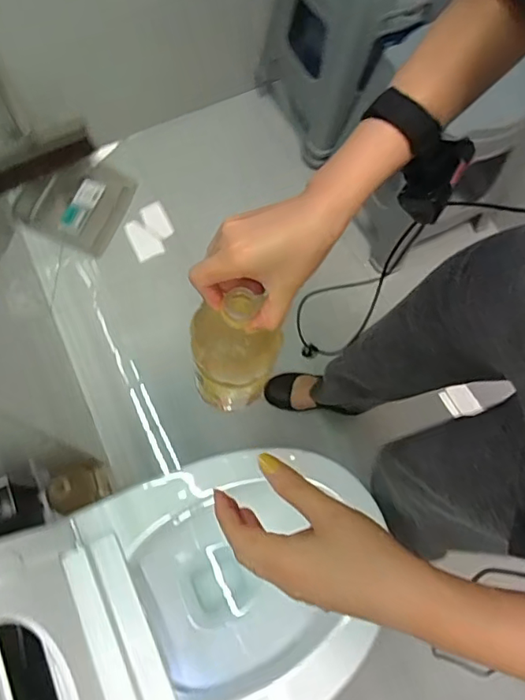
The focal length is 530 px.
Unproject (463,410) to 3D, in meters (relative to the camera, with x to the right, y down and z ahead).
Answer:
(0.261, 0.073, 0.719)

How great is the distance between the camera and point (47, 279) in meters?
1.366

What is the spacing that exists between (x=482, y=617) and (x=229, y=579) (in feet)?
2.449

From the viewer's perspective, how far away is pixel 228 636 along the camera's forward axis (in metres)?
0.925

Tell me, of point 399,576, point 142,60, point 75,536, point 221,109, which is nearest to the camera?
point 399,576

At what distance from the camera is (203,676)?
858 mm

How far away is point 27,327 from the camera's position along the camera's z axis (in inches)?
52.30

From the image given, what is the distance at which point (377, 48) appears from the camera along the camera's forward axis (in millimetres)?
1136

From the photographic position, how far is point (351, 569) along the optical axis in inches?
13.33

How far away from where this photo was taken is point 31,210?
1.319m

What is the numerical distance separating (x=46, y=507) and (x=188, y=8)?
119.1 centimetres

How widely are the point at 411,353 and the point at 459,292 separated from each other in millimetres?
139

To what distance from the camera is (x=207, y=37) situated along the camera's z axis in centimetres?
131.6

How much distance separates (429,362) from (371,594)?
1.382ft

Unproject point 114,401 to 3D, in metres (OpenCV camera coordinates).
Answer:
(-0.381, 0.124, 1.369)

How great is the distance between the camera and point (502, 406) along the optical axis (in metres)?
0.662

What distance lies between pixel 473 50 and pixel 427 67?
3.0cm

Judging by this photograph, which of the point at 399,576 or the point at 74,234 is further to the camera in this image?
the point at 74,234

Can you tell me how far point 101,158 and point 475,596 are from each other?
4.643 feet

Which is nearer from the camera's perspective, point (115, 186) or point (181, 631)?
point (181, 631)

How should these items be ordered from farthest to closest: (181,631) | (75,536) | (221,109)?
(221,109), (181,631), (75,536)

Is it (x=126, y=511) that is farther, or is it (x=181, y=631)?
(x=181, y=631)

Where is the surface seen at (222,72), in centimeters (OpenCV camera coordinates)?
(-11.6, -80.3, 142.8)
